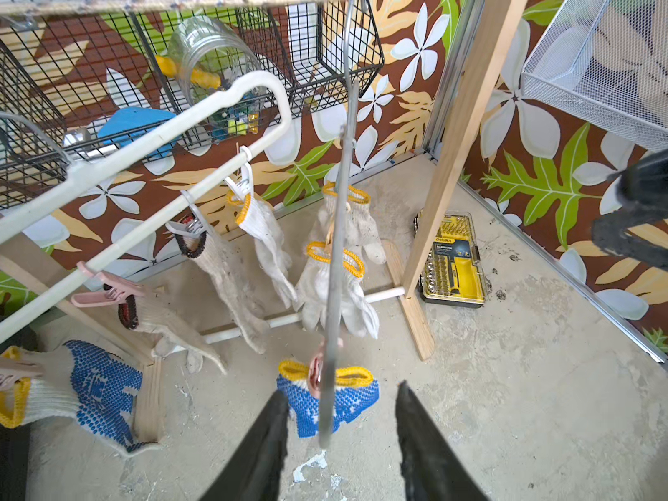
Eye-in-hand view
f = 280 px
sensor-to-point <256, 78> distance ... 9.6 inches.
sensor-to-point <299, 196> distance ... 26.1 inches.
sensor-to-point <558, 266> distance ... 23.3 inches.
sensor-to-point <486, 332> distance ... 18.8 inches.
